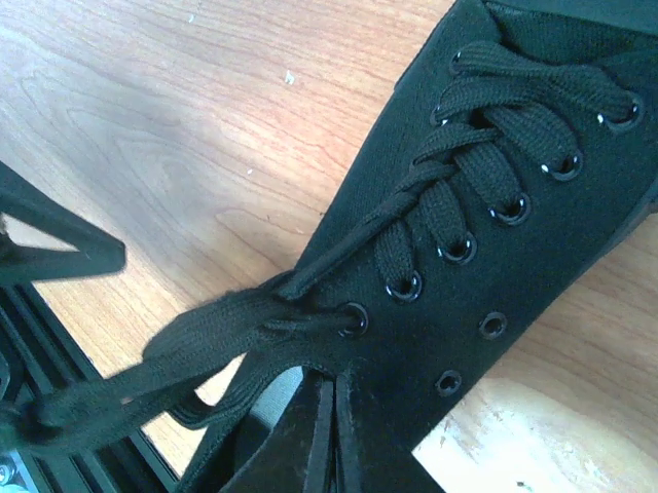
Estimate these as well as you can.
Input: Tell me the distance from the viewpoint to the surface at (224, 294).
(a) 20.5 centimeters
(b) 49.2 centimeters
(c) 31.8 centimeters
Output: (a)
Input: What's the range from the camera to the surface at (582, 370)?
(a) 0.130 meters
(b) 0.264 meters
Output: (a)
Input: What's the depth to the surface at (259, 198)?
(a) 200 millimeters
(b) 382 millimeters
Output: (a)
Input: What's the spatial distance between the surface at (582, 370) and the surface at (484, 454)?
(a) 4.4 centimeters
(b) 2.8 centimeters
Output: (a)
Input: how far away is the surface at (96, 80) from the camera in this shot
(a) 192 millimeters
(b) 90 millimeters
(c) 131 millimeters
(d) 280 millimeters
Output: (d)
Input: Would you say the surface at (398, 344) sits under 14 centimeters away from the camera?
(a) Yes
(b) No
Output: (a)
